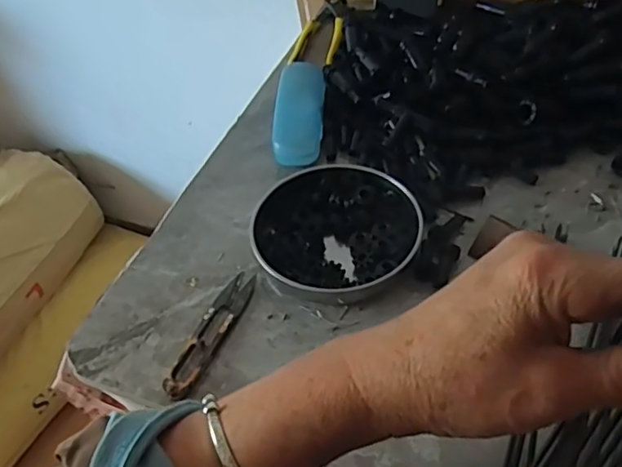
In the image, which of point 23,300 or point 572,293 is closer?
point 572,293

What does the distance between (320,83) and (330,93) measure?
0.072 ft

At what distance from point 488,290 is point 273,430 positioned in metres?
0.096

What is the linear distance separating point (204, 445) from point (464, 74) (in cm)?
49.0

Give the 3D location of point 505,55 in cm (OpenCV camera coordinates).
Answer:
(20.1, -18.3, 61.0)

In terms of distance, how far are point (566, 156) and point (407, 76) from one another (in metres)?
0.188

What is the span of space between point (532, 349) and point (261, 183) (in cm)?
40.3

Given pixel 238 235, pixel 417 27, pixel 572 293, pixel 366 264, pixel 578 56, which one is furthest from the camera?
pixel 417 27

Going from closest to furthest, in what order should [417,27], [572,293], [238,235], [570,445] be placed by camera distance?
[572,293] → [570,445] → [238,235] → [417,27]

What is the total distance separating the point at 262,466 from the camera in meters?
0.226

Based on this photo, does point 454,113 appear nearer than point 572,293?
No

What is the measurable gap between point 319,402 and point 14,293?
1103 mm

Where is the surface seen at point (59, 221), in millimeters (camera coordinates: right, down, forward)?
(-548, -26, 1285)

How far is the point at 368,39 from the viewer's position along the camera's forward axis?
0.694m

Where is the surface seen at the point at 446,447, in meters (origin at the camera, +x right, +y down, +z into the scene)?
(0.088, 0.140, 0.385)

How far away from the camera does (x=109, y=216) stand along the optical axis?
4.925 feet

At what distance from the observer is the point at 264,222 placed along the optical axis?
0.516m

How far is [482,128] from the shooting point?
0.571 m

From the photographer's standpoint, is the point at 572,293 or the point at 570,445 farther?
the point at 570,445

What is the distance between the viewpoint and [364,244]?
49.9 centimetres

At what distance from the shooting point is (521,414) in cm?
20.4

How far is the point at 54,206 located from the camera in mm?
1291

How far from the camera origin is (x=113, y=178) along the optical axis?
1472mm
